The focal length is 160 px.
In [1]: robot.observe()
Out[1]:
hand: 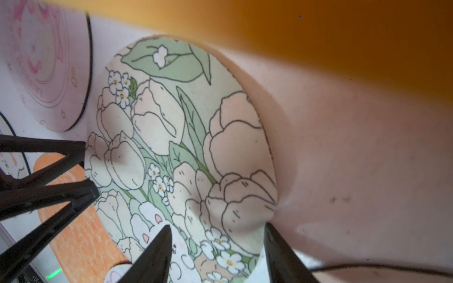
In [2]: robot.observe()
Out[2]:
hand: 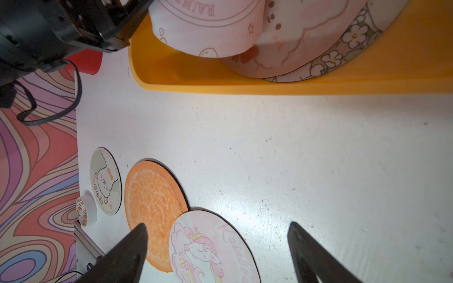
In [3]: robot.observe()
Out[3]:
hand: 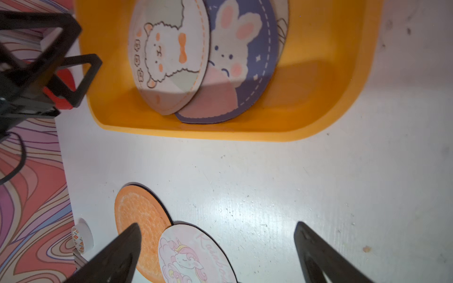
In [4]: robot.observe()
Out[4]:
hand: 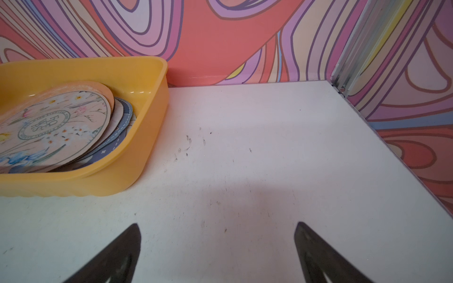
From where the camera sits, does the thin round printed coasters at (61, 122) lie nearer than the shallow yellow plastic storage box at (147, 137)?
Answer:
no
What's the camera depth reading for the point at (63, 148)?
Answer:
22.3 cm
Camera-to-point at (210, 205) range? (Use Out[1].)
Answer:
10.8 cm
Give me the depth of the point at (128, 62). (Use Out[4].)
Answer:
31.4 cm
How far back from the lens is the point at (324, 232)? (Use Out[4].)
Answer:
17.1 cm
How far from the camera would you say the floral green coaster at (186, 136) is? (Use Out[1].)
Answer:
10.5 cm
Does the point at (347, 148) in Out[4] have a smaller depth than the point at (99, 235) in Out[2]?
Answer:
yes
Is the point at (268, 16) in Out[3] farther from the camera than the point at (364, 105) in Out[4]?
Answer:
no
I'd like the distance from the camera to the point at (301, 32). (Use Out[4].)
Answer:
33.4 cm
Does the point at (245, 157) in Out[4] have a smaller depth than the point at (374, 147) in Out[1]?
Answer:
no
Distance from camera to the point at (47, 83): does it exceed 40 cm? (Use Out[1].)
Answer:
no
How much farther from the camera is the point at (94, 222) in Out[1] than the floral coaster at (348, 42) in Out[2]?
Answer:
2.4 cm
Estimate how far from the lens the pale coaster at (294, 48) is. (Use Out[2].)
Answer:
17.8 cm
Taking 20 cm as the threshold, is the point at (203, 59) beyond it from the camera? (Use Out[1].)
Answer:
no
